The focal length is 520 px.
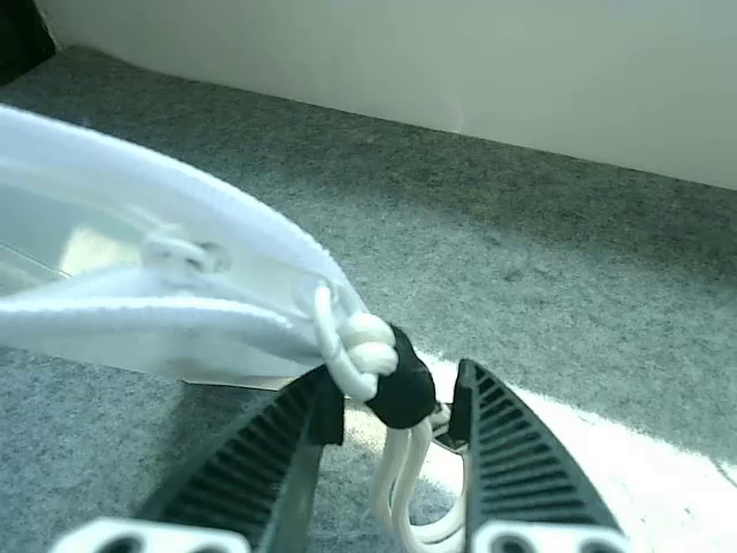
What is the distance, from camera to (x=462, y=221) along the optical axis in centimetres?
36.0

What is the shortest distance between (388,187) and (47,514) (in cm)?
28.4

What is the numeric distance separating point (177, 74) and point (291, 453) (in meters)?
0.545

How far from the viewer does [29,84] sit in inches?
21.77

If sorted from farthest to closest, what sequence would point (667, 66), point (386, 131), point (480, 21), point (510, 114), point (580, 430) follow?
point (386, 131) > point (510, 114) > point (480, 21) > point (667, 66) > point (580, 430)

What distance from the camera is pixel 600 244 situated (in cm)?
33.5

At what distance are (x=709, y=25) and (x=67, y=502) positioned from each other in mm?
426

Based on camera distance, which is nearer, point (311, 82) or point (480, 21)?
point (480, 21)

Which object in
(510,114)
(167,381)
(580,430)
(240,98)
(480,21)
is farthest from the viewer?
(240,98)

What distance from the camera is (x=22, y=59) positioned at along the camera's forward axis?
0.583m

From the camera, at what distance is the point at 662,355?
0.906 ft

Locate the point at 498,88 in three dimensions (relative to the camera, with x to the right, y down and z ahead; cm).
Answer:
(8.7, -14.1, 39.0)

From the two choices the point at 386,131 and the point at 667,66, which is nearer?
the point at 667,66

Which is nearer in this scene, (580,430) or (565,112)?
(580,430)

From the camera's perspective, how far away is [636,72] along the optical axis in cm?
33.8

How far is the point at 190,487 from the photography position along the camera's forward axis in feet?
0.266

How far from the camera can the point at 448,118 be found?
427 mm

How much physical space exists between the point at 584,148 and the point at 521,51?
87 mm

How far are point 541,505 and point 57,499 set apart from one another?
0.828ft

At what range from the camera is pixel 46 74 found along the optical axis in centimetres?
56.6

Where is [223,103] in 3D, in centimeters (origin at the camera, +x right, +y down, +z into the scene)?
(-15.0, -16.6, 49.6)

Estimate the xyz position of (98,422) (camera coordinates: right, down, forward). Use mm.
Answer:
(-148, 76, 272)

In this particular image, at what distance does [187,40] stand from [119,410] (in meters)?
0.378
